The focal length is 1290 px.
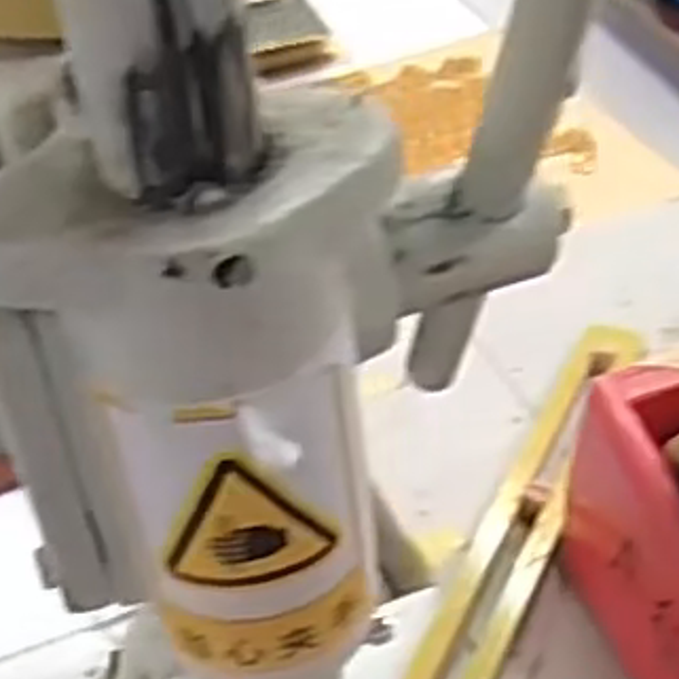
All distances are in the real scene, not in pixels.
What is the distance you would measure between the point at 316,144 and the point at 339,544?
0.312 ft

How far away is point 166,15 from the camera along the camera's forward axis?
0.219 meters

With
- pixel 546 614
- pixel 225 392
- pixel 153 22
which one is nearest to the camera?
pixel 153 22

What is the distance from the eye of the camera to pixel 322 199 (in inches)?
9.53

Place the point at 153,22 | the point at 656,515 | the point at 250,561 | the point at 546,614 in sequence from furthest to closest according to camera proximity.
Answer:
1. the point at 546,614
2. the point at 656,515
3. the point at 250,561
4. the point at 153,22

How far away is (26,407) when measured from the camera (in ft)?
0.877

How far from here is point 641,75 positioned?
906mm

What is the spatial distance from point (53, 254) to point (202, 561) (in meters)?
0.083

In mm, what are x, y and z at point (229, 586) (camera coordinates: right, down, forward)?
(-25, 56, 292)

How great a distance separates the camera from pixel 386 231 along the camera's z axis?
1.031 ft

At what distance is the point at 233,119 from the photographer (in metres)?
0.235

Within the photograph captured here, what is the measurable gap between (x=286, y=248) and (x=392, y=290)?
3.18 inches

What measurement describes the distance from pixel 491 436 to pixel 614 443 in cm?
12.9

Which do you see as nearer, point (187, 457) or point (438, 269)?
point (187, 457)

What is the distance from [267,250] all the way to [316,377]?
3.4cm

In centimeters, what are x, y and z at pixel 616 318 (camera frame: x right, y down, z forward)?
(13.6, -1.0, 62.4)

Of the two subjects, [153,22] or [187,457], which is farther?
[187,457]

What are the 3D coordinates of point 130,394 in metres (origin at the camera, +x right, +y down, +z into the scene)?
(-0.041, 0.011, 0.257)

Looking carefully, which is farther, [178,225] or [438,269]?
[438,269]

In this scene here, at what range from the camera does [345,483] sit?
0.957 feet

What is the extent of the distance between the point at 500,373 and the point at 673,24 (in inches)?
17.04

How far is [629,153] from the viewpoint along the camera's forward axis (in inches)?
32.13

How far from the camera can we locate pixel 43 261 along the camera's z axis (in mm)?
234
